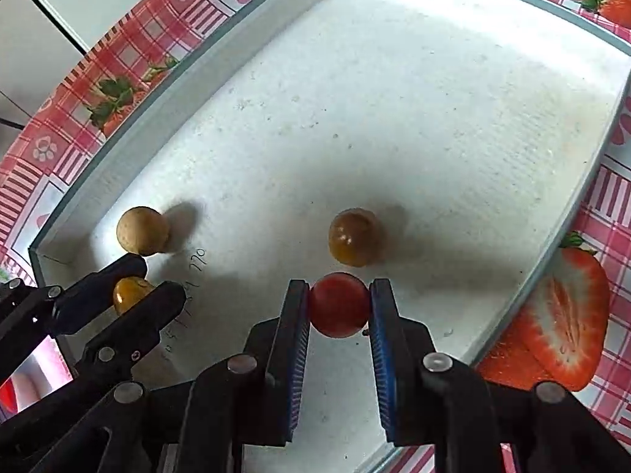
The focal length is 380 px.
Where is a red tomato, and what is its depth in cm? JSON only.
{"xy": [340, 297], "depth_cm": 11.0}
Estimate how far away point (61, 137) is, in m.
0.208
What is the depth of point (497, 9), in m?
0.177
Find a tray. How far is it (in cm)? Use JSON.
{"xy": [429, 95], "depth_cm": 18.3}
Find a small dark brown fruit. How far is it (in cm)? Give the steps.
Location: (354, 231)
Edge pixels: (356, 208), (356, 266)
Apparent size = 266 - 208 = 58 px
Physical size ≈ 2.2 cm
Depth = focal length × physical size / apparent size = 380 × 2.2 / 58 = 14.4 cm
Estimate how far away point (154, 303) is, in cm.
14.3
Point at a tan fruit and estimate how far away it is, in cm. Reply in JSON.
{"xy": [143, 228], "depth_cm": 16.7}
